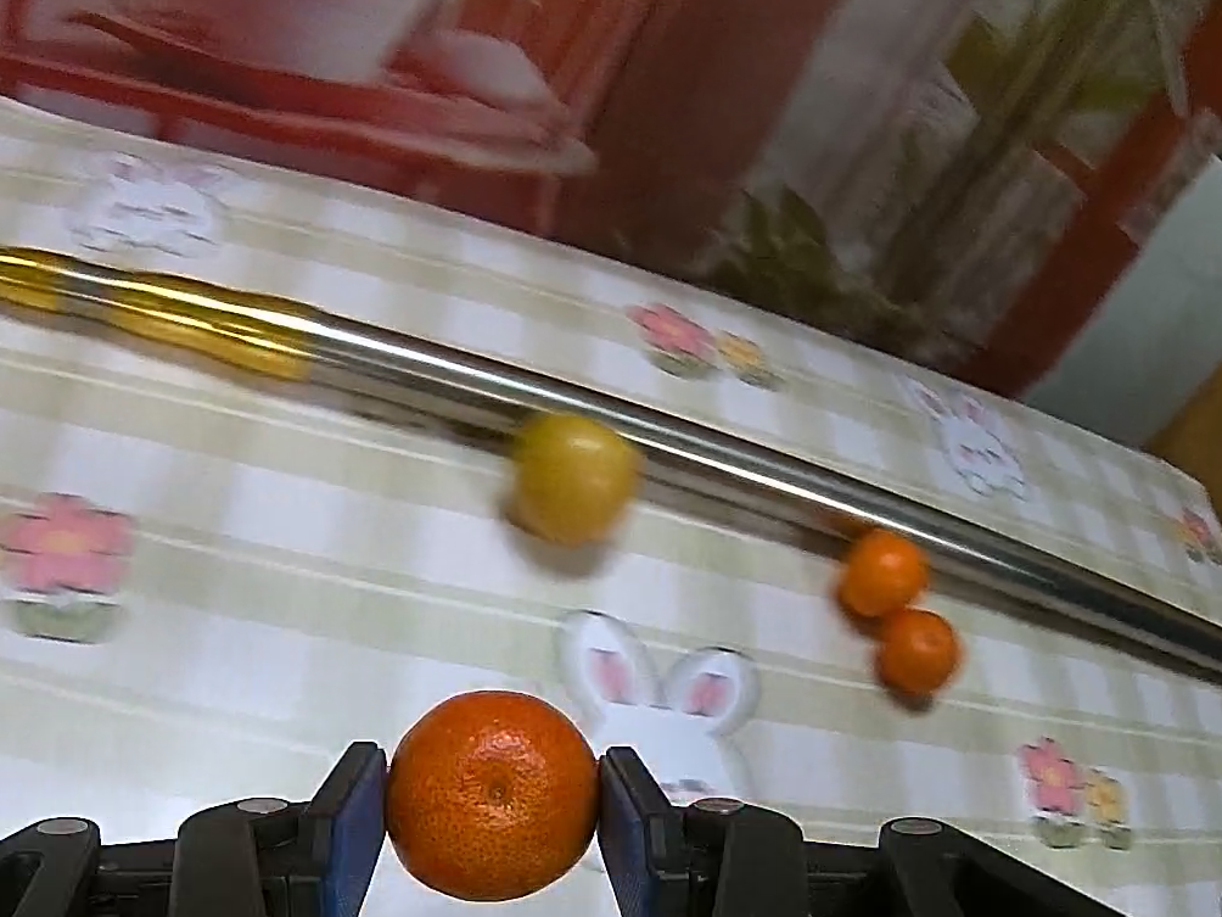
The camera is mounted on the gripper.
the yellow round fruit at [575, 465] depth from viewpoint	11.8 inches.
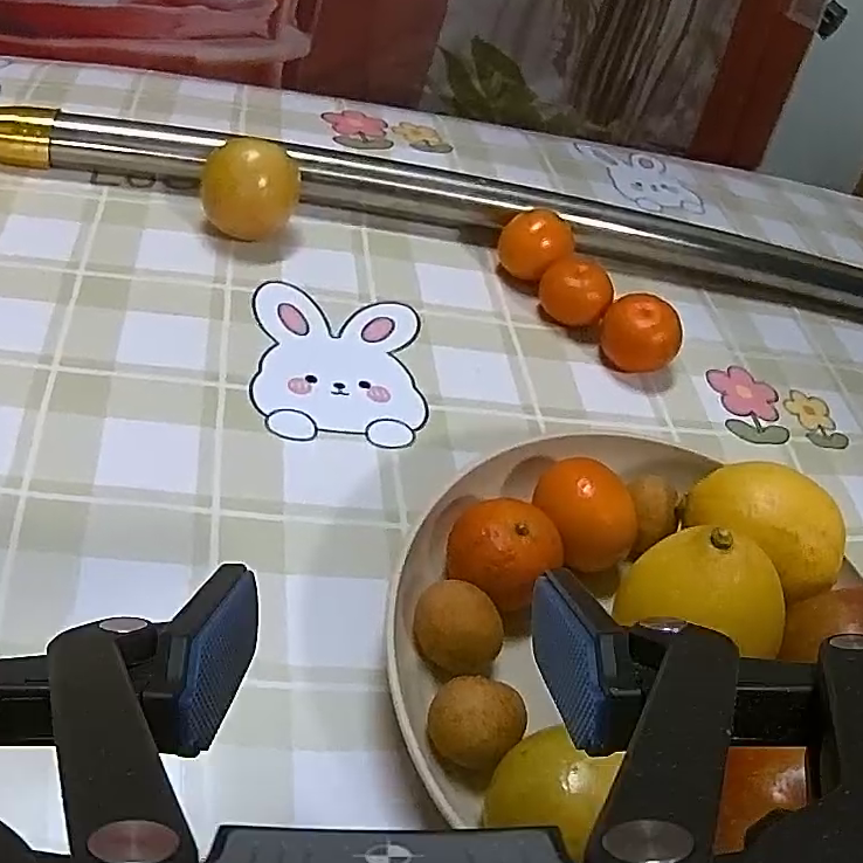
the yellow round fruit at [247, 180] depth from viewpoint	14.9 inches.
